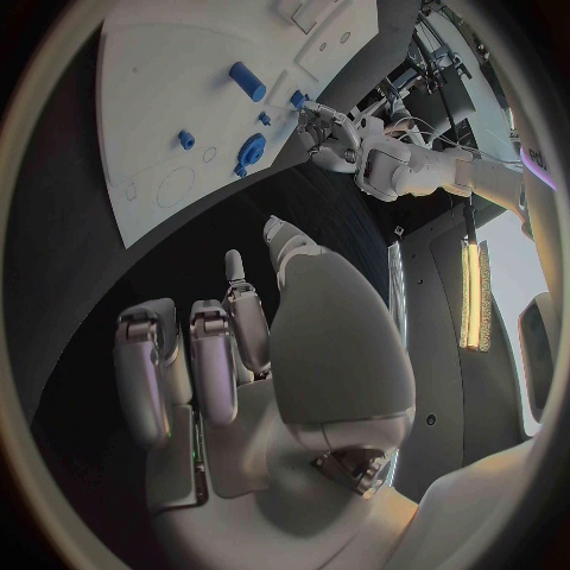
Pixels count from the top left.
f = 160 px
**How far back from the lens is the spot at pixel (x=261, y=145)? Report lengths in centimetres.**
The depth of the spot at pixel (x=261, y=145) is 25.6 cm.

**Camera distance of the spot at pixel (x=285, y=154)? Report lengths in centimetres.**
From the viewpoint of this photo, the spot at pixel (x=285, y=154) is 46.9 cm away.

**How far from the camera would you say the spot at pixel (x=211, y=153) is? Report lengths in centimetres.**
From the viewpoint of this photo, the spot at pixel (x=211, y=153) is 19.2 cm away.

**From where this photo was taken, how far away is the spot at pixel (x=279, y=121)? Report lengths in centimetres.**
In this image, the depth of the spot at pixel (x=279, y=121) is roughly 25.0 cm.

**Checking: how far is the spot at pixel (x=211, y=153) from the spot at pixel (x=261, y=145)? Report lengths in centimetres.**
From the spot at pixel (x=211, y=153) to the spot at pixel (x=261, y=145) it is 10.7 cm.

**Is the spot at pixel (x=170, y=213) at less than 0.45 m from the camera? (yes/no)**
yes

